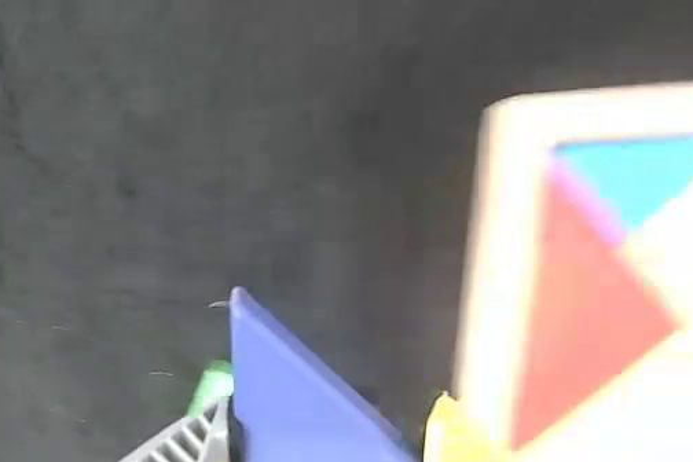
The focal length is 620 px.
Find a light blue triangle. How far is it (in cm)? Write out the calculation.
Position in the image: (635, 175)
Edges: (643, 140), (649, 216)
Size in the image = √((649 − 643)² + (216 − 140)²) = 76 px
Actual size ≈ 2.1 cm
Distance = focal length × actual size / size in the image = 620 × 2.1 / 76 = 17.1 cm
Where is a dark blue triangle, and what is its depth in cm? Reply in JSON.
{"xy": [326, 461], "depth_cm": 12.1}
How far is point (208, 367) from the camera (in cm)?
19.4
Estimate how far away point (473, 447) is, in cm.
11.2
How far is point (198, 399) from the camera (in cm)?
19.5
